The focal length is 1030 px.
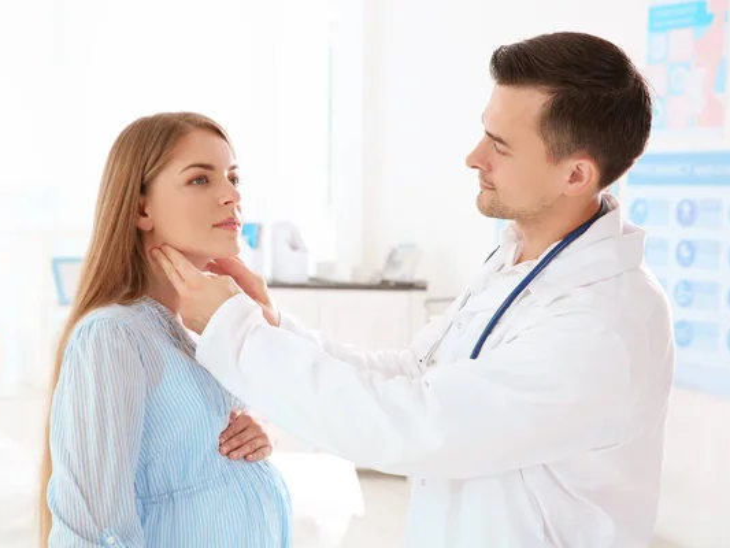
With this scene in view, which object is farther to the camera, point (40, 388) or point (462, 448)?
point (40, 388)

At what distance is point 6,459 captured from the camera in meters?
3.16

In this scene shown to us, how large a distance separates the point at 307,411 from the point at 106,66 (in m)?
4.15

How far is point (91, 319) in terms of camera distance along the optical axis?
5.22ft

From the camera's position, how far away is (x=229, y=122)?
552cm

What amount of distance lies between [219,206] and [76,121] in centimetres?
388

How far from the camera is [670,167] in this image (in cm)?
370

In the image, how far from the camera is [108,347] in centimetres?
155

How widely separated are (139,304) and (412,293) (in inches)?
129

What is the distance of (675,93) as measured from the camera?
366 centimetres

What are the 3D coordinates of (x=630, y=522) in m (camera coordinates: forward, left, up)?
(1.69, -0.44, -0.41)

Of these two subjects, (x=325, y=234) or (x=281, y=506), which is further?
(x=325, y=234)

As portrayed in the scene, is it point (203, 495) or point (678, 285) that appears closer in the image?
point (203, 495)

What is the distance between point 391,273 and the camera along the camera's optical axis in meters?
5.12

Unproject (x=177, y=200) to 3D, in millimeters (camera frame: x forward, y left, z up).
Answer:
(1702, 310, 121)

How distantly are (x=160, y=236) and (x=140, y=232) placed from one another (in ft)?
0.14

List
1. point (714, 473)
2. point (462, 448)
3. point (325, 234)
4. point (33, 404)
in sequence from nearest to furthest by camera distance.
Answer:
point (462, 448), point (714, 473), point (33, 404), point (325, 234)

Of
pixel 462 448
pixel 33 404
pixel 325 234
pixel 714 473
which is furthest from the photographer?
pixel 325 234

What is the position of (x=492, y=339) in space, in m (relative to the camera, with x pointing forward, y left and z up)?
(1.74, -0.21, -0.11)

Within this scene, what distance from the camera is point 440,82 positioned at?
5152 millimetres

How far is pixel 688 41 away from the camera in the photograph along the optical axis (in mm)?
3597

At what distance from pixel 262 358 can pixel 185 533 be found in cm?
31

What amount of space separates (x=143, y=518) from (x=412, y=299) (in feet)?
11.0
